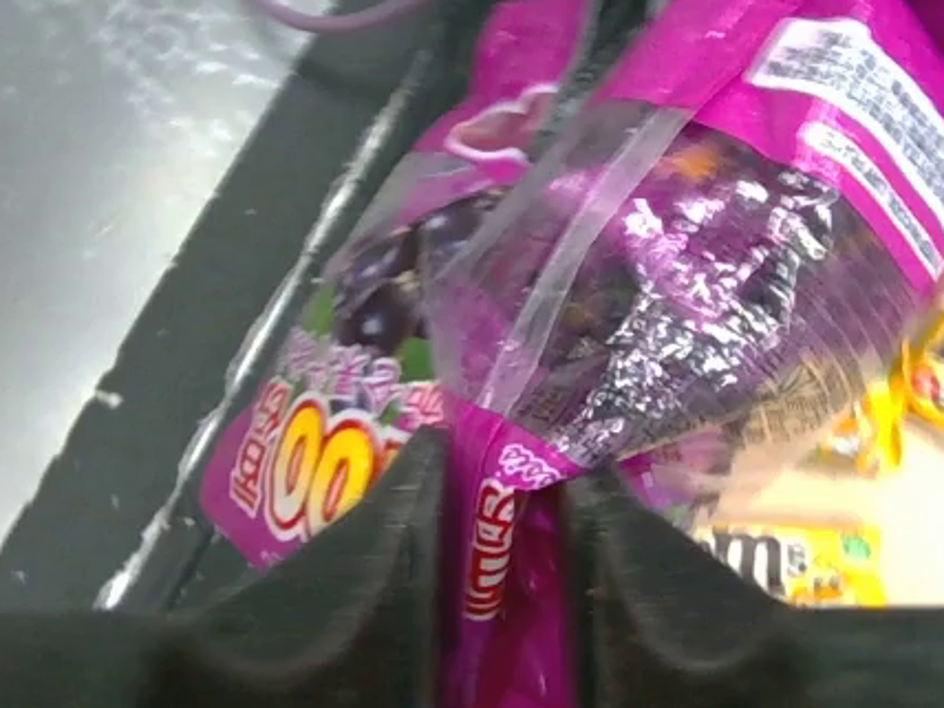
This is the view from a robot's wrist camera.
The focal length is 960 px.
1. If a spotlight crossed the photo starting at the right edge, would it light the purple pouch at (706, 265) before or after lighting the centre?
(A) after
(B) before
B
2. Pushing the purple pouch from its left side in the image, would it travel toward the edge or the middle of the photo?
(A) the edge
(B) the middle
A
